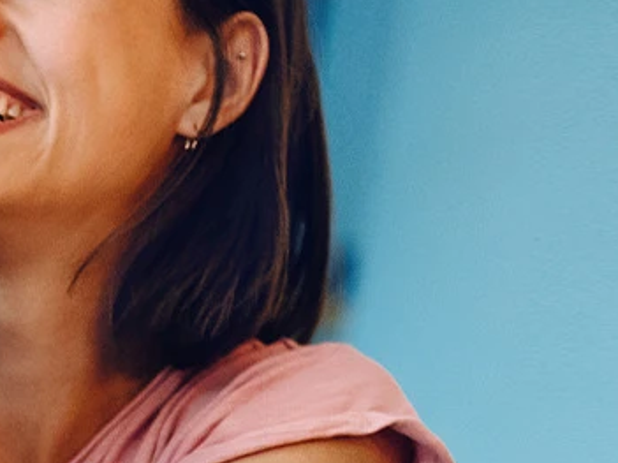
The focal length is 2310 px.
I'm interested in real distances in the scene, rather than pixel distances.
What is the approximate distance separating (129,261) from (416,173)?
19 centimetres

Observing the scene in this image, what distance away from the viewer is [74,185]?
2.41ft

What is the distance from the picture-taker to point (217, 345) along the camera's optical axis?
0.77 meters

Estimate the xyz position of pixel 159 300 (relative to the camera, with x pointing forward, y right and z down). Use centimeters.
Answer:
(76, -5, 2)

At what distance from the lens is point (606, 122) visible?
0.98 metres

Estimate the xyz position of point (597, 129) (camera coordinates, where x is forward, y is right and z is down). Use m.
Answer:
(0.98, 0.11, -0.04)

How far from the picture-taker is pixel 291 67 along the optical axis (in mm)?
783

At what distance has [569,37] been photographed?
0.98 meters

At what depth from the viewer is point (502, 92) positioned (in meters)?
0.97

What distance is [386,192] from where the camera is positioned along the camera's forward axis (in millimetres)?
907

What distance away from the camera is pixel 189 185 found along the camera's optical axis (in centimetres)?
76

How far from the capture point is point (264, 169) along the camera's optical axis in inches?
30.8

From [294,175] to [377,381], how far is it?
84 millimetres

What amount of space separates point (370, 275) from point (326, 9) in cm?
11

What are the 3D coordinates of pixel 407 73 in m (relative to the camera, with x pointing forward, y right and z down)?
(0.91, 0.03, -0.06)
